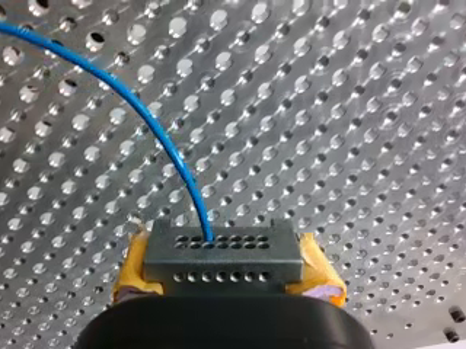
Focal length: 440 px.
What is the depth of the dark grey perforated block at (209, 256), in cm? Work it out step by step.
Real size: about 4.1 cm
Opposite edges: (143, 256), (300, 256)
Size in the image = 300 - 143 = 157 px
Depth = focal length * real size / size in the image = 440 * 4.1 / 157 = 11.5 cm
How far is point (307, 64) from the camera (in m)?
0.229
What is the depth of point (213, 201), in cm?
27.7
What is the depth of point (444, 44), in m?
0.230
